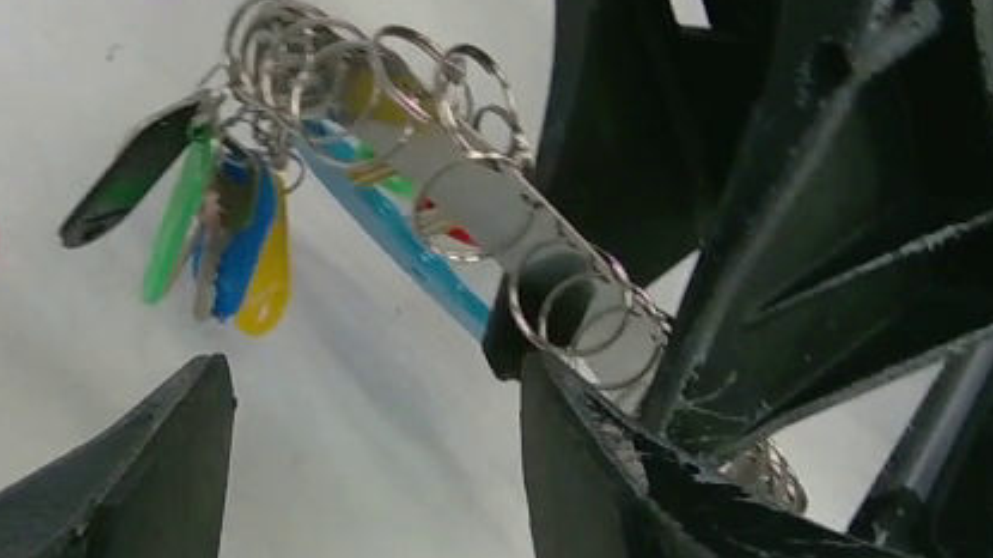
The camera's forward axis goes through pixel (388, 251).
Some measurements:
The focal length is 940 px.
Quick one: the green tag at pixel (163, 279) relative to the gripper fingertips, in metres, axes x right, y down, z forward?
(-0.061, -0.012, 0.114)
